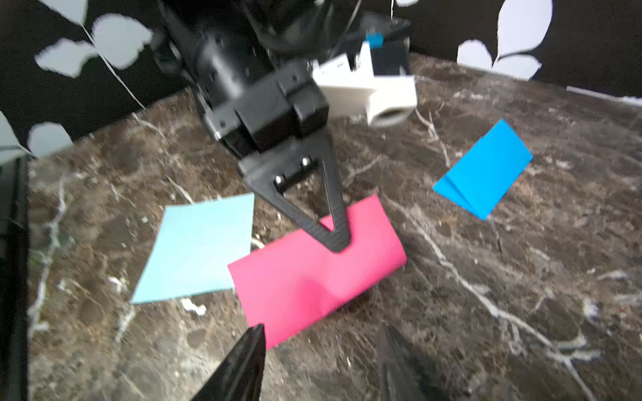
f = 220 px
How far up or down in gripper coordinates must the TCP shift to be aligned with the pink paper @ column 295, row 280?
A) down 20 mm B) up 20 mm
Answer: A
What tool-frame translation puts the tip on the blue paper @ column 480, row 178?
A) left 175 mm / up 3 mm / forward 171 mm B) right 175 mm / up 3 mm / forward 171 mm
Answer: B
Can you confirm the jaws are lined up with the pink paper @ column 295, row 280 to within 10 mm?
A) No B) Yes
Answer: A
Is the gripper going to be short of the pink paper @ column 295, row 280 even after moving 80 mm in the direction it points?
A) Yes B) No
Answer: B
